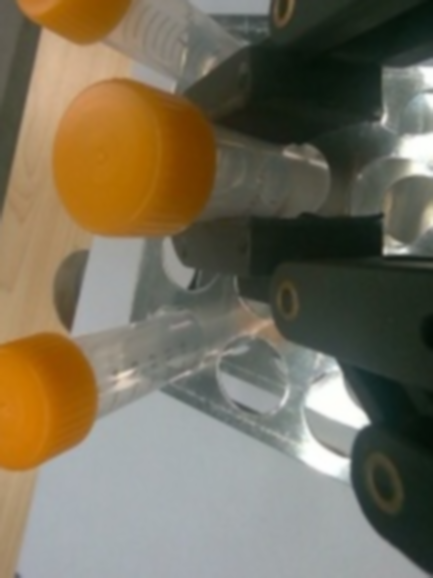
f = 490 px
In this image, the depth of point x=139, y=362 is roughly 10.3 cm.
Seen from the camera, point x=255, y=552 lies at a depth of 21.0 cm.
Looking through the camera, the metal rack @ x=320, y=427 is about 11.3 cm away.
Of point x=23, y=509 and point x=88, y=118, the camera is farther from point x=23, y=509.
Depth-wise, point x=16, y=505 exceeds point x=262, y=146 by 23.7 cm.
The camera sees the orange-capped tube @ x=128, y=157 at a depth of 5.2 cm.
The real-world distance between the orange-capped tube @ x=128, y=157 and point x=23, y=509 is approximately 32.1 cm.
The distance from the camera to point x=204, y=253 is 8.9 cm.
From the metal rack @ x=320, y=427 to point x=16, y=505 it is 27.3 cm.
